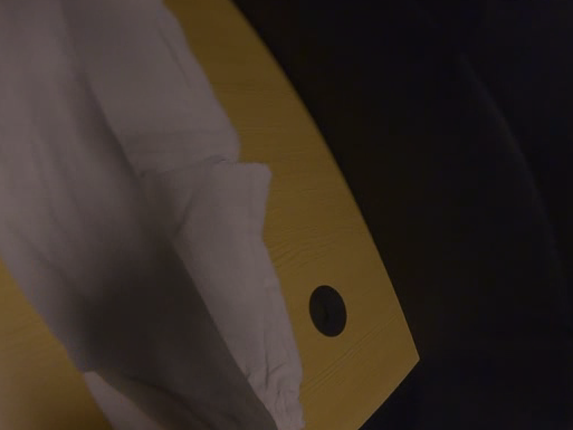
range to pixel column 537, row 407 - 265 millimetres
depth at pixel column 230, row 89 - 397 millimetres
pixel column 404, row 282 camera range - 421 millimetres
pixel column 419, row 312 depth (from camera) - 408 millimetres
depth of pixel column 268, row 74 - 456 millimetres
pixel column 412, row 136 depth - 350 millimetres
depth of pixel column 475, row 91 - 275 millimetres
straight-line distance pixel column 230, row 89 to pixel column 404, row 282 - 337 millimetres
